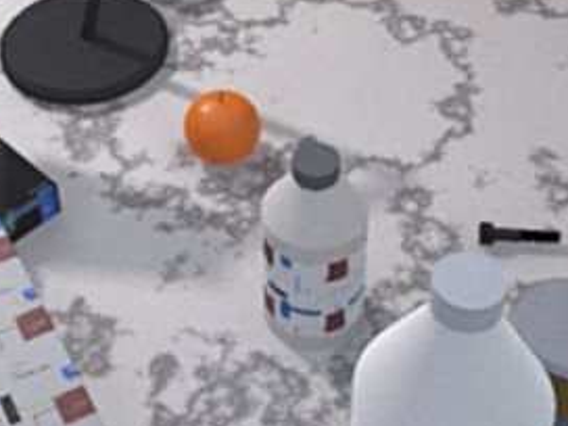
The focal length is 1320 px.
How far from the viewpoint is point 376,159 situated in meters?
1.038

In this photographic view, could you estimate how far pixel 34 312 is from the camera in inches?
33.21

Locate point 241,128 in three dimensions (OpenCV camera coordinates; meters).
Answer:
(-0.032, -0.064, 0.996)

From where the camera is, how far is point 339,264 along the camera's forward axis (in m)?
0.853

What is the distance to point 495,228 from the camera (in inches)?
38.33

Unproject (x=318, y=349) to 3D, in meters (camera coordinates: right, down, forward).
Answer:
(0.022, 0.092, 0.914)

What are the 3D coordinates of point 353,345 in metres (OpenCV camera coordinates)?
(0.046, 0.089, 0.918)

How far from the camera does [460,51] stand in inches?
44.28

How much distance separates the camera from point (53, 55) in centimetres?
109.5

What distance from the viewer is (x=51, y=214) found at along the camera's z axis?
990mm

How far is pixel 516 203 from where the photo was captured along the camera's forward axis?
3.305 ft

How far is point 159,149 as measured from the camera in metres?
1.045
